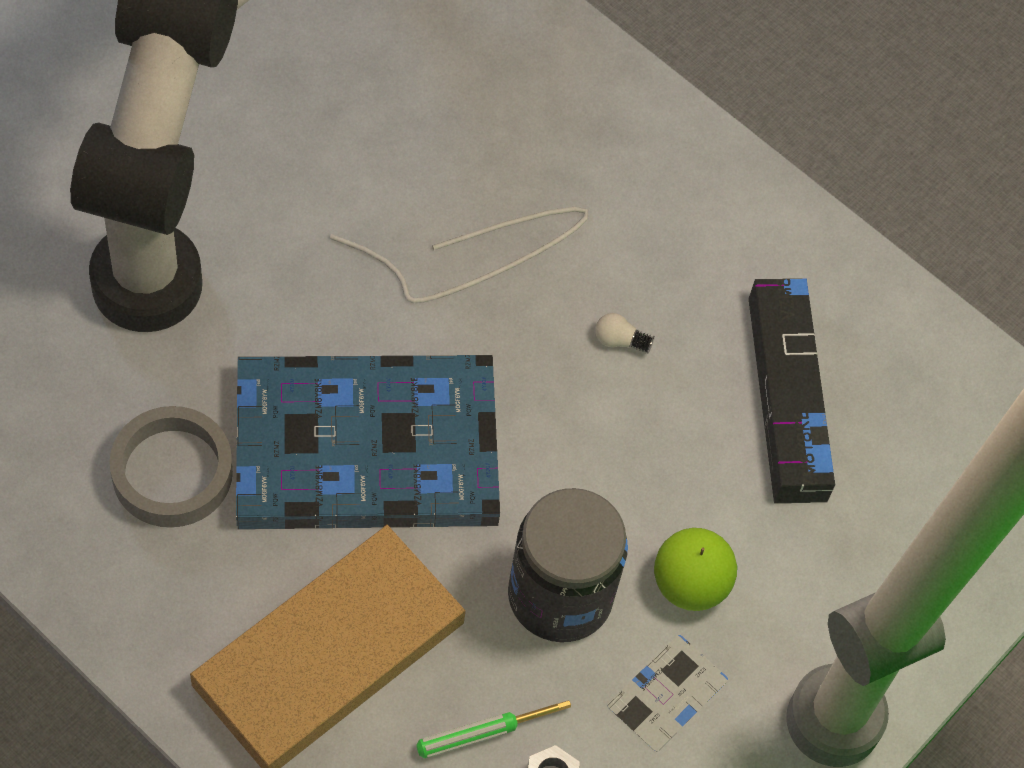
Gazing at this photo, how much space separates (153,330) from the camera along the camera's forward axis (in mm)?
1916

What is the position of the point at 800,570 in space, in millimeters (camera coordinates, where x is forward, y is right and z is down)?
(1863, 234, 151)

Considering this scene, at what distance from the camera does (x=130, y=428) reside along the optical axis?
1852 mm

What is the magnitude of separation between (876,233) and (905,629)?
21.56 inches

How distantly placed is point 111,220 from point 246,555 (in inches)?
11.26

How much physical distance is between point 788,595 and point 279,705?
42.0 centimetres

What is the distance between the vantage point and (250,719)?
68.54 inches

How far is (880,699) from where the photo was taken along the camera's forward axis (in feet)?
5.630

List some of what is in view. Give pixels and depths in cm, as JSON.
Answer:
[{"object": "bulb", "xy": [621, 333], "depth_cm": 192.5}, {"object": "book", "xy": [366, 442], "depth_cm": 186.1}]

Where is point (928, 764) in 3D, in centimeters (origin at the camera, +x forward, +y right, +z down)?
(270.5, 49.0, 44.8)

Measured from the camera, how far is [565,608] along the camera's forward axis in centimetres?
175.1

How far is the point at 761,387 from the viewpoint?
1929 millimetres

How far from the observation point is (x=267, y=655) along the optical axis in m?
1.766

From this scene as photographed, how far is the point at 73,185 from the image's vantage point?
1.765 meters

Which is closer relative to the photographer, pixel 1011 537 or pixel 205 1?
pixel 205 1

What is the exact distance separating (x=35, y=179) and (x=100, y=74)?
12.2 cm

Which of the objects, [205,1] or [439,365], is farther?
[439,365]

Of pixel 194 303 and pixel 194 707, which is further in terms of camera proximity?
pixel 194 303
